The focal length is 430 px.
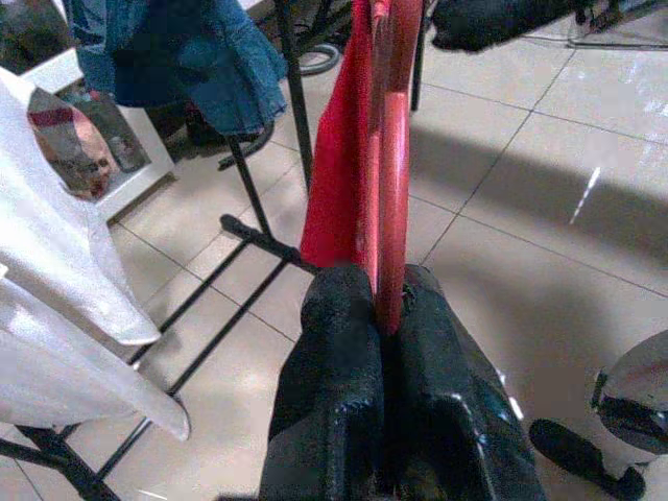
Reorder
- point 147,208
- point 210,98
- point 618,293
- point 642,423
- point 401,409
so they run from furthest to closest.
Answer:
point 147,208
point 618,293
point 210,98
point 642,423
point 401,409

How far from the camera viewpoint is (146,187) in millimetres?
1266

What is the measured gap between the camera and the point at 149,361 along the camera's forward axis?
3.249 feet

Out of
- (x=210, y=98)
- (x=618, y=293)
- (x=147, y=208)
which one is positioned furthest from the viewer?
(x=147, y=208)

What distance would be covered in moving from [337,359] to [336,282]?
19mm

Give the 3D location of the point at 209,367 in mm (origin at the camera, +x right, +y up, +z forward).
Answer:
(-291, -259, 959)

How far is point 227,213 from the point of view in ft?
3.927

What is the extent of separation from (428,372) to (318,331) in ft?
0.060

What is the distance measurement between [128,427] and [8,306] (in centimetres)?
49.3

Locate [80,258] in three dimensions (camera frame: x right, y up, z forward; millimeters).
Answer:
(-388, -6, 635)

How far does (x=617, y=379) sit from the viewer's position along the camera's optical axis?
49.6cm

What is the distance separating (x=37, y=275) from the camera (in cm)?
60.2

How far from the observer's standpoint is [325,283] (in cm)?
7.7

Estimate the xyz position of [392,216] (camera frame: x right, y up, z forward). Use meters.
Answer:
(0.008, 0.006, 0.063)

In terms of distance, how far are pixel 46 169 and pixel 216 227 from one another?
0.690 m

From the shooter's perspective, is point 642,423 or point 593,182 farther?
point 593,182

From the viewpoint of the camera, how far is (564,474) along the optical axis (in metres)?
0.769

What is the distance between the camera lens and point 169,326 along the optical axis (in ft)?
3.407

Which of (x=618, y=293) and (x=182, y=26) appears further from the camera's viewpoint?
(x=618, y=293)

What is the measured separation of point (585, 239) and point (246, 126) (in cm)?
87.2

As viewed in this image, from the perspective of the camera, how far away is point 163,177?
1366 millimetres

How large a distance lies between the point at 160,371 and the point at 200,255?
331mm
